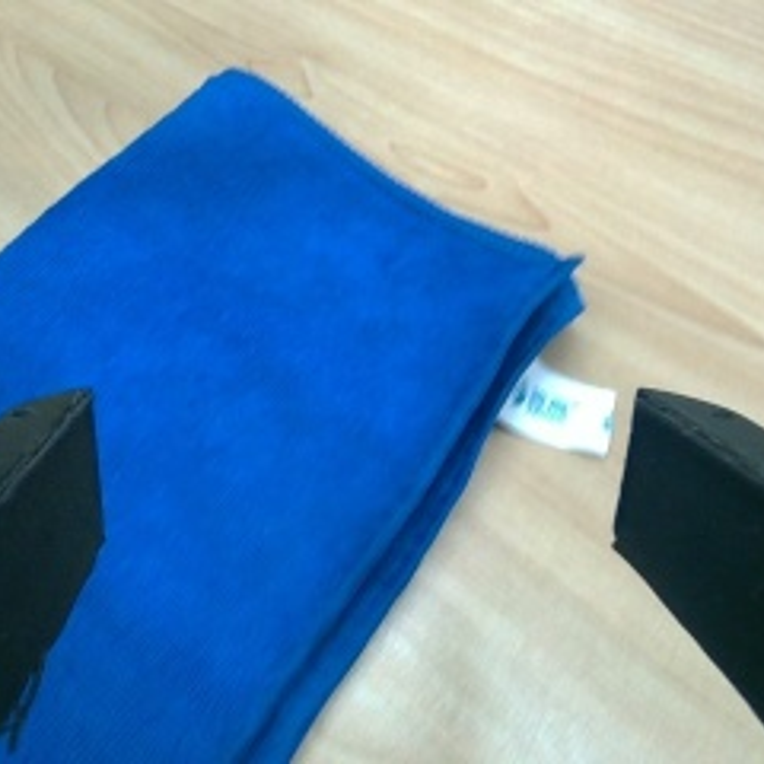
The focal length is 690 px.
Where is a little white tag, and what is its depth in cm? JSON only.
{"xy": [558, 409], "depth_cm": 19.0}
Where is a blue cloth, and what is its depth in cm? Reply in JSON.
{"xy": [300, 326], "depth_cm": 20.1}
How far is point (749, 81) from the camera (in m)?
0.256
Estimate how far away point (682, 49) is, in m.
0.266
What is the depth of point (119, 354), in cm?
19.8
